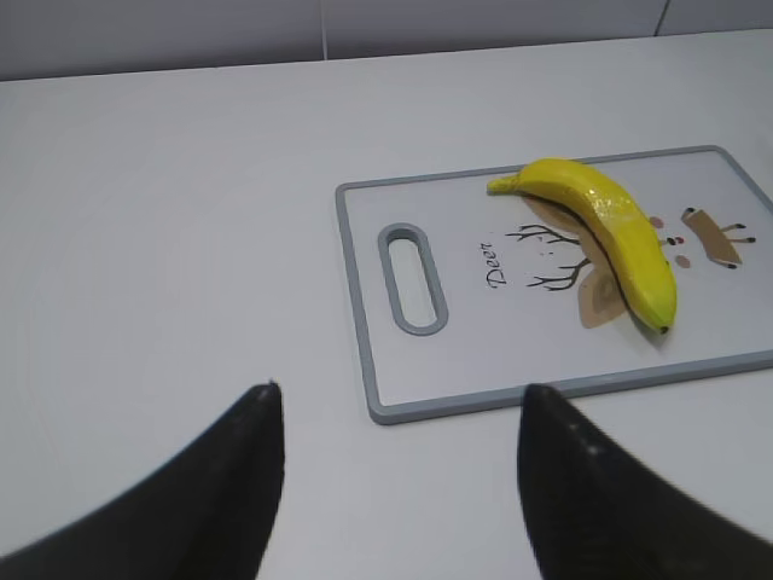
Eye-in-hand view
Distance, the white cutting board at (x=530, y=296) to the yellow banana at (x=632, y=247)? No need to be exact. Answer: 3 inches
